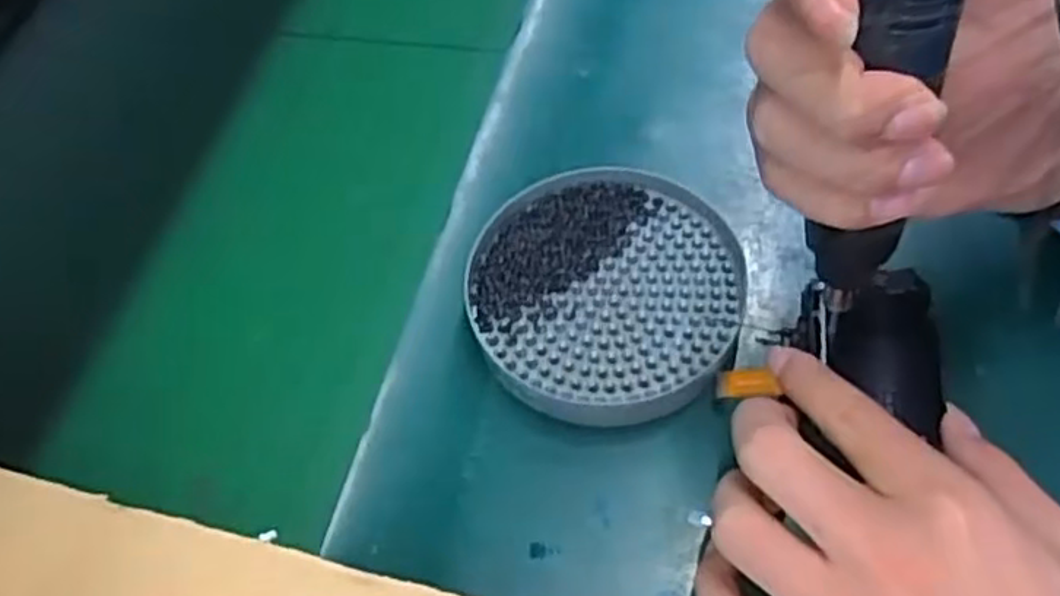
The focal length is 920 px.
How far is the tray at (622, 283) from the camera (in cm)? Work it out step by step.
Endpoints: (462, 297), (747, 297)
Actual size ≈ 11.9 cm
Size in the image = 747 - 462 = 285 px
Distance from the camera = focal length * actual size / size in the image = 920 * 11.9 / 285 = 38.4 cm
